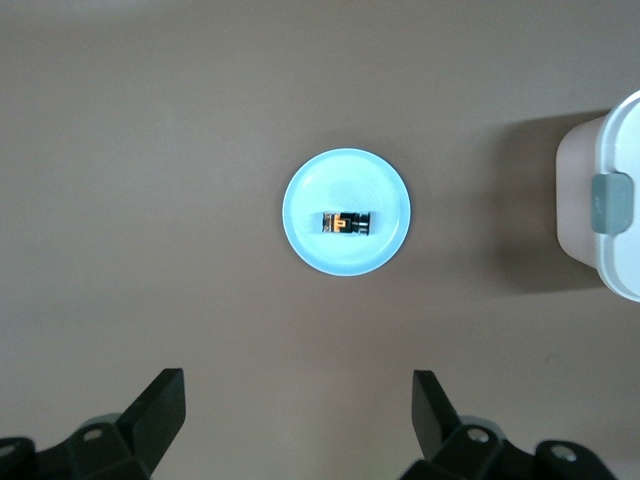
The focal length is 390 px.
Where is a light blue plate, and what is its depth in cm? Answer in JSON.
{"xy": [346, 170], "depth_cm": 56.9}
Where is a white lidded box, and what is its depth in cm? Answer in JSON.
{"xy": [610, 200], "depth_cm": 41.1}
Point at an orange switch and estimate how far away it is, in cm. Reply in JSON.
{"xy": [346, 224], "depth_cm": 55.1}
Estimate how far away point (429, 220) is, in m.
0.582
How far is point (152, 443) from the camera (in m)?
0.124
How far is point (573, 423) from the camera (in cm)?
62.6
